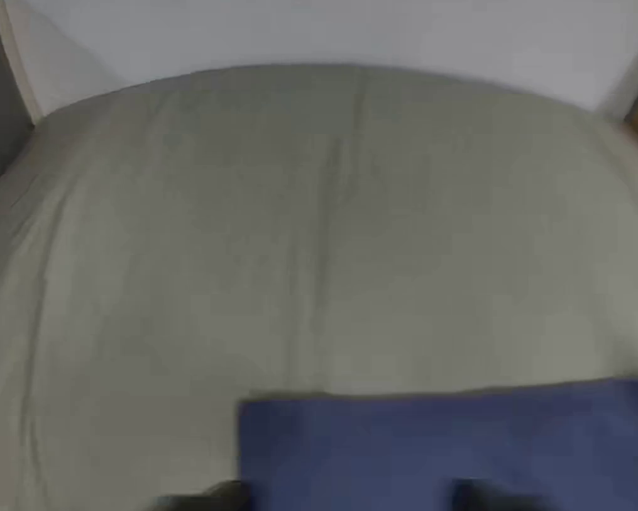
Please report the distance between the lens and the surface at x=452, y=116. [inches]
About 19.4 in.
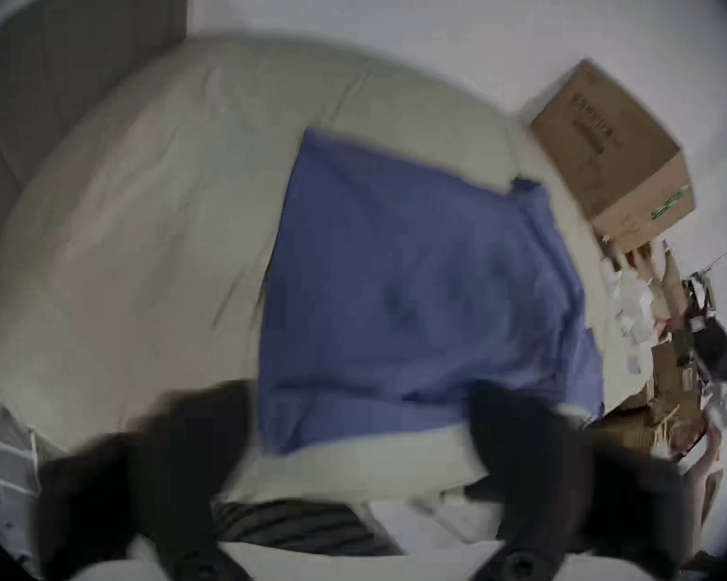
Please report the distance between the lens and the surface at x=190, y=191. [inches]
About 9.9 in.
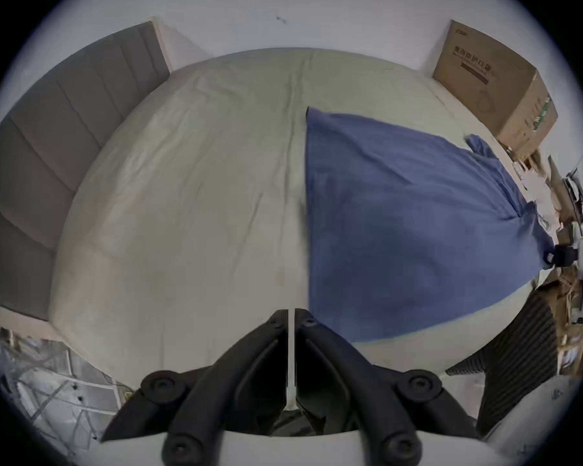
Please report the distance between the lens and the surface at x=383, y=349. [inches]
About 5.6 in.
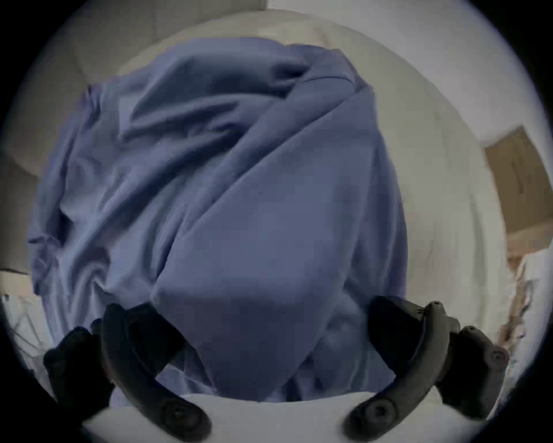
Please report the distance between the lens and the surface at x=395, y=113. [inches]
About 4.1 in.
